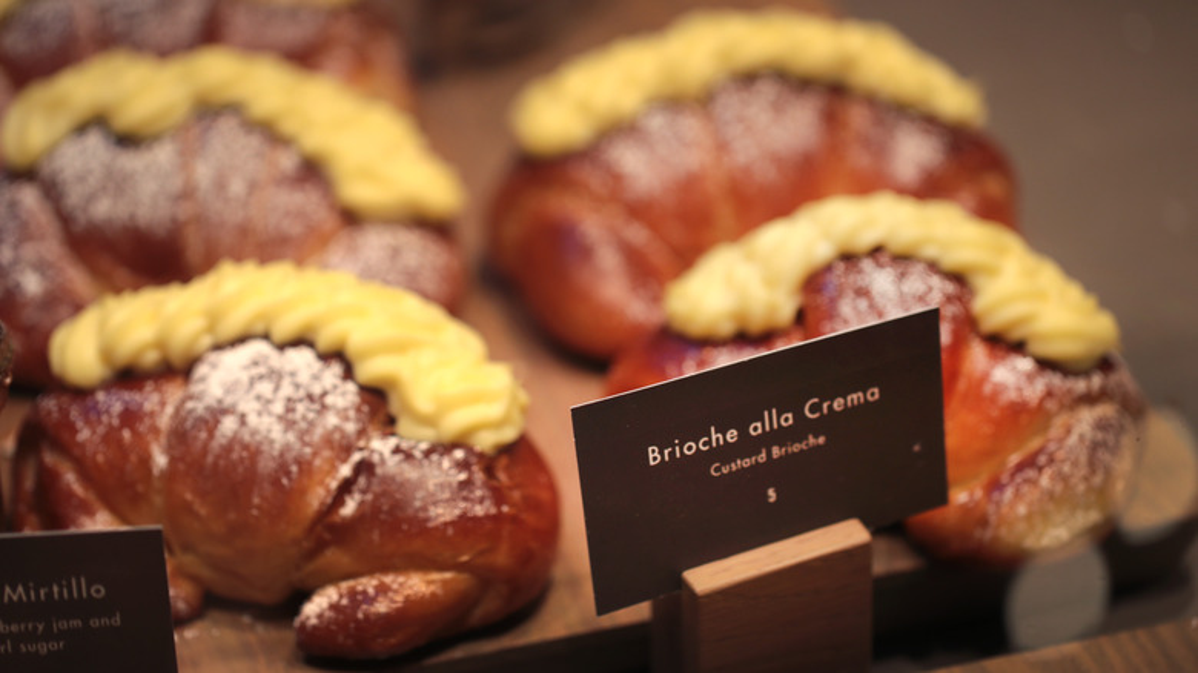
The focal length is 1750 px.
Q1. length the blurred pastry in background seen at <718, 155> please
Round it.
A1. 14 centimetres.

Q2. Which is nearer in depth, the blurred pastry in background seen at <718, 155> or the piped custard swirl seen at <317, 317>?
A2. The piped custard swirl.

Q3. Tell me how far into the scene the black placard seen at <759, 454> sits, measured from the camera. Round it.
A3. 36 centimetres.

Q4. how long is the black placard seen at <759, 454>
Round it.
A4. 8 centimetres.

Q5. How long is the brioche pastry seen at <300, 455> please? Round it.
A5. 11 centimetres.

